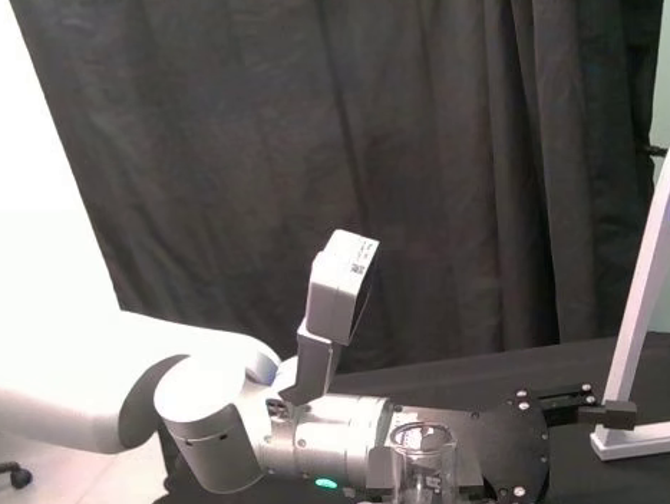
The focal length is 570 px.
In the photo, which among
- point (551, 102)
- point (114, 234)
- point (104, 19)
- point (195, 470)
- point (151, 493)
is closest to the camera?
point (195, 470)

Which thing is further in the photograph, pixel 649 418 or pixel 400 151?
pixel 400 151

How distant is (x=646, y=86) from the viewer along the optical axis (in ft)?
3.152

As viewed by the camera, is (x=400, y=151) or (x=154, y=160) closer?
(x=400, y=151)

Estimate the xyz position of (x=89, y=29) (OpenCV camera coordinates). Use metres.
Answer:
(-0.512, -0.468, 1.244)

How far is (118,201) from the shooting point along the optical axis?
1.331 meters

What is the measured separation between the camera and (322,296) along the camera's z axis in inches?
10.30

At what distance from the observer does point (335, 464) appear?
1.102 ft

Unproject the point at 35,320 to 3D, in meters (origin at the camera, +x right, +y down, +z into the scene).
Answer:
(-0.221, 0.051, 0.437)

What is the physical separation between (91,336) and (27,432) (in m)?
0.076

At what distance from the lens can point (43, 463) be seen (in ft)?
7.090

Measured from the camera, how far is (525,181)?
0.916m

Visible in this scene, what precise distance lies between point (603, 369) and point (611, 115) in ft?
1.246

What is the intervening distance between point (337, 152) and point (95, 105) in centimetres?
55.2

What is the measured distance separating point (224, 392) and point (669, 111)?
1151 mm

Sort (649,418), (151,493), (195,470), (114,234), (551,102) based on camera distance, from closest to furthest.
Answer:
(195,470) < (649,418) < (551,102) < (114,234) < (151,493)

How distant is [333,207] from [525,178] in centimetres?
43.4

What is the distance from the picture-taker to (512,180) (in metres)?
0.919

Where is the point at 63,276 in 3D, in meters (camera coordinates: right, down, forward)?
(-0.991, 0.090, 2.167)

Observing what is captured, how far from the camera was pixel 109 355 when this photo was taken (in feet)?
1.357

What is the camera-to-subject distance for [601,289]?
0.797m

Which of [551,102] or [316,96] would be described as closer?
[551,102]

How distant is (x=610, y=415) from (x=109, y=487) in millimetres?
1980
